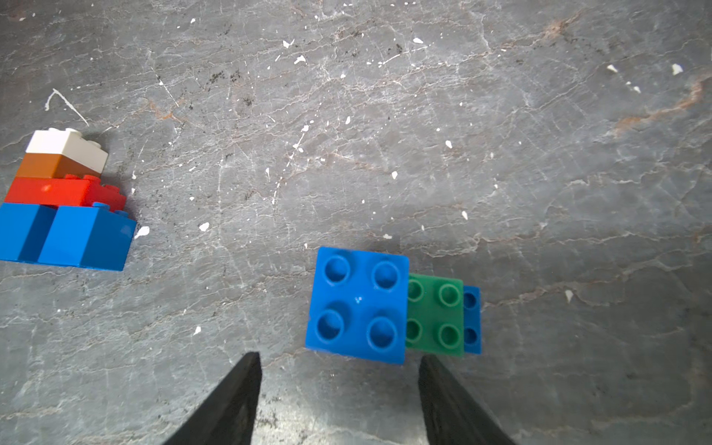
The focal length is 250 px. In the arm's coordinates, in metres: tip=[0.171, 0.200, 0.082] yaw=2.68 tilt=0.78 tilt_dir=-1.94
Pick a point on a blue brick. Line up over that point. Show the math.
Blue brick: at (358, 304)
Spot straight below the gripper: (354, 341)
Offset right in the image ~ 0.006 m
Offset up in the image ~ 0.021 m
Image right, in the arm's axes = (cos(yaw), sin(yaw)) = (cos(2.68), sin(2.68)) = (-0.895, 0.445)
Image up, in the arm's axes = (-sin(yaw), cos(yaw)) = (-0.445, -0.895)
Move = offset right * image right + offset up * image up = 0.006 * (-0.895, 0.445) + 0.021 * (-0.445, -0.895) = (-0.015, -0.016) m
New position = tip + move = (0.171, 0.200) + (-0.015, -0.016) = (0.156, 0.184) m
Distance to move = sqrt((-0.015)**2 + (-0.016)**2) = 0.022 m
Lined up to begin with (within 0.02 m)? 0.022 >= 0.02, so no
